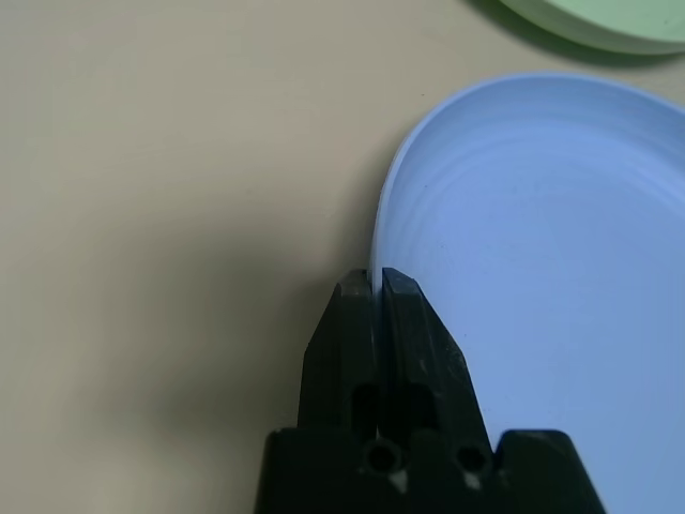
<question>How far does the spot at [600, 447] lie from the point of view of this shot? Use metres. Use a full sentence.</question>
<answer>The z-distance from the camera to the spot at [600, 447] is 0.134 m.</answer>
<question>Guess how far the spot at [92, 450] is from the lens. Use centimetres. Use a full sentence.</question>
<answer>The spot at [92, 450] appears at a camera distance of 12.4 cm.</answer>
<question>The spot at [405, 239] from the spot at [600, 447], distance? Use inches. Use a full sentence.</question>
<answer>The vector from the spot at [405, 239] to the spot at [600, 447] has a length of 3.6 in.</answer>
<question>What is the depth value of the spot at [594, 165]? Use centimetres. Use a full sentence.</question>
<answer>From the viewpoint of this photo, the spot at [594, 165] is 16.2 cm away.</answer>
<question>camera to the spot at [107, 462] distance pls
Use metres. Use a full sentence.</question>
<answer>Measured from the camera, the spot at [107, 462] is 0.124 m away.</answer>
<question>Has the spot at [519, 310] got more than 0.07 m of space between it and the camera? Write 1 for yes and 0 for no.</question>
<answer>1</answer>
